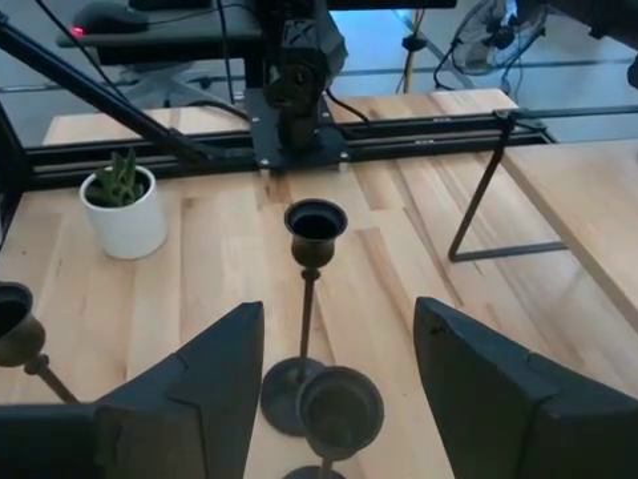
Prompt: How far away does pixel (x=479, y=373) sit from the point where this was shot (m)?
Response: The depth is 0.076 metres.

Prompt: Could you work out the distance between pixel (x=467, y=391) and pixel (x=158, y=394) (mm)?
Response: That's roughly 55 millimetres.

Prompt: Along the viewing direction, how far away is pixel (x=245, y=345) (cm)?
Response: Pixel (x=245, y=345) sits about 7.7 centimetres away.

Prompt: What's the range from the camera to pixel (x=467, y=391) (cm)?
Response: Estimated at 8.0 centimetres.

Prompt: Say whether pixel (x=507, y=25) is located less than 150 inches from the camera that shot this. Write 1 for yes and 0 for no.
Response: 1

